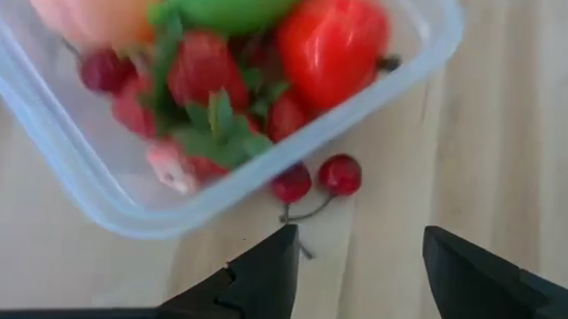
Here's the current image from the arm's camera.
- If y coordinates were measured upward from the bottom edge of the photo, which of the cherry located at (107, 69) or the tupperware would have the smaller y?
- The tupperware
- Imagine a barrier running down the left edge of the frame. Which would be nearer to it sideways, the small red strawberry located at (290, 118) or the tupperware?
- The tupperware
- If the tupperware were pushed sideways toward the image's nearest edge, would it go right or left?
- Left
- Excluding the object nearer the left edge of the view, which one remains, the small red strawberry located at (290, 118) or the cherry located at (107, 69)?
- The small red strawberry
